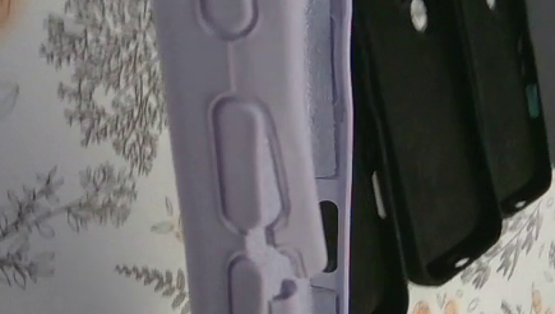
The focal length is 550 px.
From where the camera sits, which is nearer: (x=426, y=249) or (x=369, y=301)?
(x=369, y=301)

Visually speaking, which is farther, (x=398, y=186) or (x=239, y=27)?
(x=398, y=186)

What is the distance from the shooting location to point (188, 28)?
4.3 cm

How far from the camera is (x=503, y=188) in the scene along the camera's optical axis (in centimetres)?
30.9

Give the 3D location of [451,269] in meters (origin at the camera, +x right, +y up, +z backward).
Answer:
(0.079, -0.052, -0.257)

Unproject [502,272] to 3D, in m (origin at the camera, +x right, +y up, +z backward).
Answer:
(0.124, -0.064, -0.312)

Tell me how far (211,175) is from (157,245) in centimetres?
12.3

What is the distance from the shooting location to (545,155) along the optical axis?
1.109 feet

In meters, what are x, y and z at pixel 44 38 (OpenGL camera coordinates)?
(-0.062, 0.031, -0.144)

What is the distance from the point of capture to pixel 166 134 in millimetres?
168

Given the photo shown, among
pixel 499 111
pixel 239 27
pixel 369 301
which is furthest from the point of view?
pixel 499 111

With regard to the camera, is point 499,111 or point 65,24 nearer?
point 65,24

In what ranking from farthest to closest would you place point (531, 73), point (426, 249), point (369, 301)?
point (531, 73) → point (426, 249) → point (369, 301)

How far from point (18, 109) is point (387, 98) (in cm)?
15.1

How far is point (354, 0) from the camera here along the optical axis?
0.750 ft

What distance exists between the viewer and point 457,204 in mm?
272

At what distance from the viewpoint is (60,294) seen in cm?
14.1

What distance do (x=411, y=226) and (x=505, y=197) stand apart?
4.15 inches

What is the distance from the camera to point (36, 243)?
0.451 feet

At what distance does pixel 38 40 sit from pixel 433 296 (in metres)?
0.205

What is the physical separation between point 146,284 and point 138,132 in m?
0.045

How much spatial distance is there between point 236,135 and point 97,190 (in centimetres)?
11.6

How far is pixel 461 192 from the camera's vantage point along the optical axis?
275 millimetres
